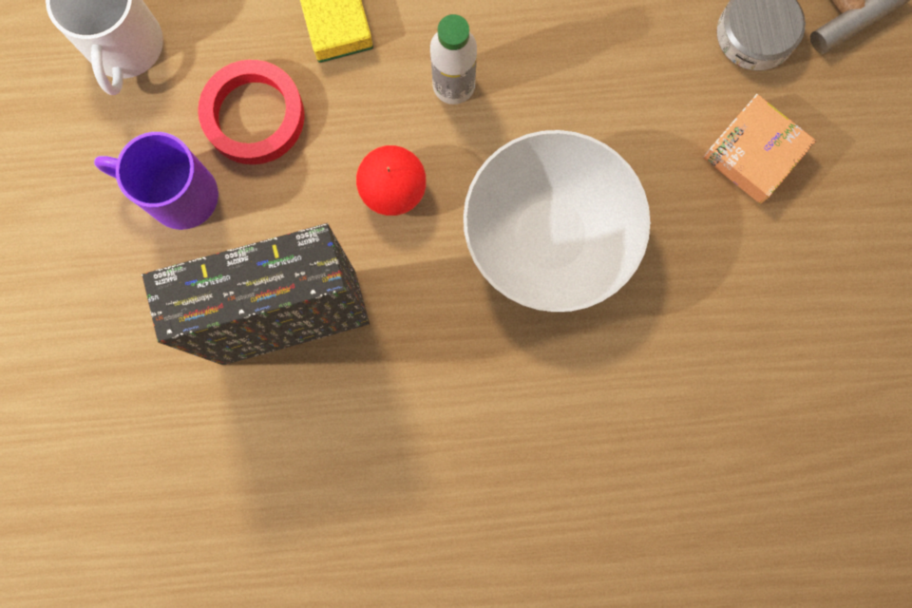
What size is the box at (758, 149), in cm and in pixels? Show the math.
True size ≈ 8.5 cm
Edge pixels: (732, 181), (786, 117)
Size in pixels = √((786 - 732)² + (181 - 117)²) = 84 px
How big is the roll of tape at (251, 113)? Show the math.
True size ≈ 11.1 cm
Edge pixels: (227, 65), (274, 159)
Size in pixels = √((274 - 227)² + (159 - 65)²) = 105 px
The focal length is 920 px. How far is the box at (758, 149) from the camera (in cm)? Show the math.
Distance = focal length × true size / size in pixels = 920 × 8.5 / 84 = 93.1 cm
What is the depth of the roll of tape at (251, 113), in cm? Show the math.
Distance = focal length × true size / size in pixels = 920 × 11.1 / 105 = 97.3 cm
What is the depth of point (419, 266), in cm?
95.1
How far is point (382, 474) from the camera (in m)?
0.92
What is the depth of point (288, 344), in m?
0.92
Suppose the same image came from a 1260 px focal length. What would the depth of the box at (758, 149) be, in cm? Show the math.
Distance = focal length × true size / size in pixels = 1260 × 8.5 / 84 = 127.5 cm
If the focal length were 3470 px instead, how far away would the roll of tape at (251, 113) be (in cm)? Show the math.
Distance = focal length × true size / size in pixels = 3470 × 11.1 / 105 = 366.8 cm
